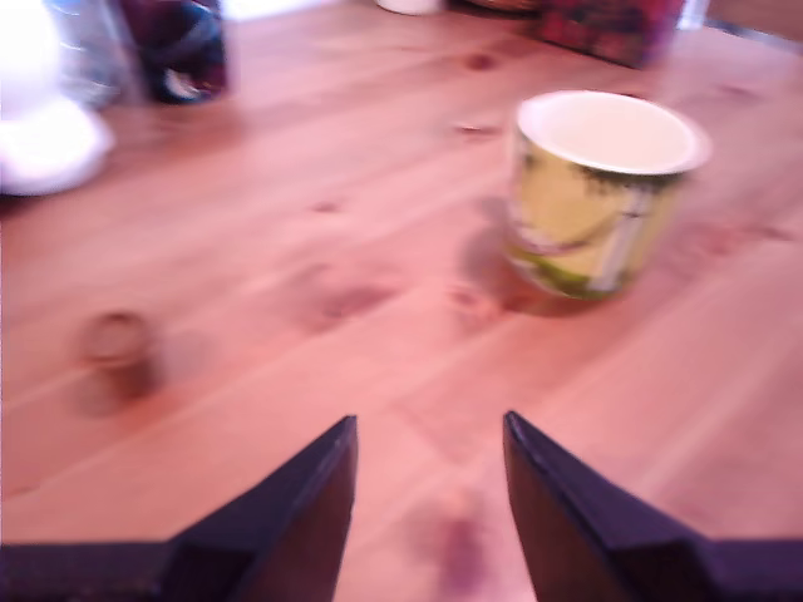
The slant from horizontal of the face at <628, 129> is 71°.
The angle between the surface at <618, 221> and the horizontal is 85°.
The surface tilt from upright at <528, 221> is 5°.
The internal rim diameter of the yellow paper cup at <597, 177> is 7.8 cm.
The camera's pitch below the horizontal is 44°.
